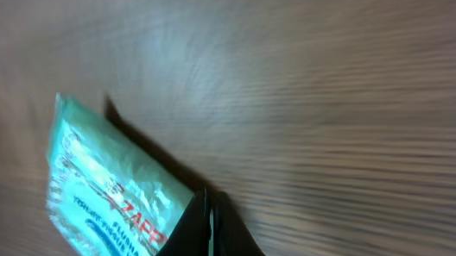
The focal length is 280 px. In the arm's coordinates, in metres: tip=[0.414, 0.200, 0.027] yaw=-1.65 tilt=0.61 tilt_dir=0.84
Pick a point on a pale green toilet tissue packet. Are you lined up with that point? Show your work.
Pale green toilet tissue packet: at (119, 200)
Going straight down, the gripper lands at: (252, 173)
Error right in the picture ≈ -0.057 m
Error up in the picture ≈ -0.015 m
Picture right, in the arm's axes = (cos(yaw), sin(yaw)) = (cos(-1.65), sin(-1.65)) = (-0.079, -0.997)
Picture up, in the arm's axes = (-sin(yaw), cos(yaw)) = (0.997, -0.079)
Move = error right × picture right + error up × picture up = -0.057 × (-0.079, -0.997) + (-0.015) × (0.997, -0.079) = (-0.010, 0.058) m
Goal = tip + move = (0.414, 0.200) + (-0.010, 0.058) = (0.404, 0.258) m
Distance to move = √((-0.010)² + 0.058²) = 0.059 m
Lined up (within 0.02 m)? 0.059 ≥ 0.02, so no
